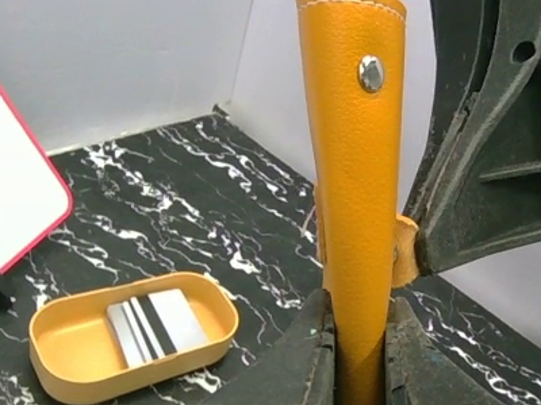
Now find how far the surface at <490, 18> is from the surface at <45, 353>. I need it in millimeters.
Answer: 514 millimeters
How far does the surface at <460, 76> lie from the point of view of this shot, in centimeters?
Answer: 20 centimeters
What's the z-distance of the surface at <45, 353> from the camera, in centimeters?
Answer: 58 centimeters
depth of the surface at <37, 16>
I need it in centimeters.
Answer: 74 centimeters
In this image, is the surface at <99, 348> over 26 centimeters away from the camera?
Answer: yes
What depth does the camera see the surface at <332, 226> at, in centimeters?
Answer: 11 centimeters
